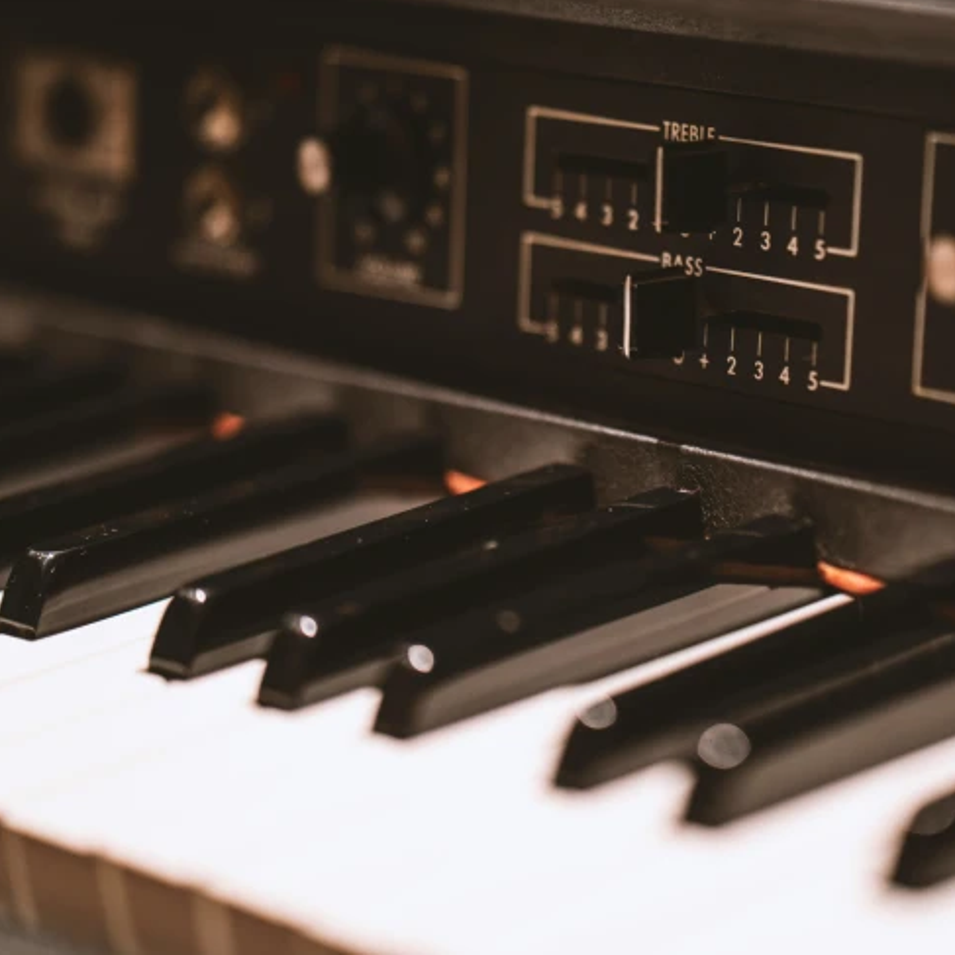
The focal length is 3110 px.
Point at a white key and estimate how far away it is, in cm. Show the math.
Pixel: (212, 781)
Edge pixels: (12, 828), (777, 604)
Size in the image = sqrt((777 - 12)**2 + (828 - 604)**2) = 797 px
Physical size ~ 13.0 cm
Depth = focal length * physical size / size in the image = 3110 * 13.0 / 797 = 50.7 cm
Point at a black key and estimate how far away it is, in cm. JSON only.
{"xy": [752, 671], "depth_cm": 52.7}
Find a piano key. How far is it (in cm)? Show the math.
Pixel: (187, 540)
Edge pixels: (2, 610), (434, 442)
Size in the image = sqrt((434 - 2)**2 + (610 - 442)**2) = 464 px
Physical size ~ 8.9 cm
Depth = focal length * physical size / size in the image = 3110 * 8.9 / 464 = 59.7 cm
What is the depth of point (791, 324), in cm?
58.4
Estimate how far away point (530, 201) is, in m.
0.625
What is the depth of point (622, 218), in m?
0.605
